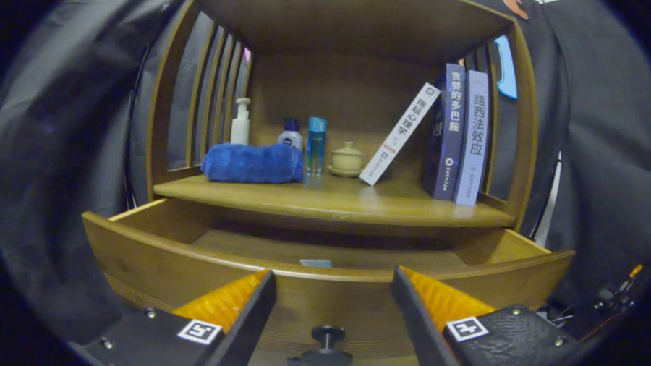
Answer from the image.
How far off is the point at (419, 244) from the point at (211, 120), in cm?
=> It comes to 51.3 cm.
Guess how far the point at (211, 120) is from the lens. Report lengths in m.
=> 0.440 m or so.
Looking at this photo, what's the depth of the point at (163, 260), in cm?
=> Roughly 15.2 cm.
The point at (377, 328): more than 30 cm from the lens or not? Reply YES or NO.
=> NO
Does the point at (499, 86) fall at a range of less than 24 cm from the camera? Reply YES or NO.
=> NO
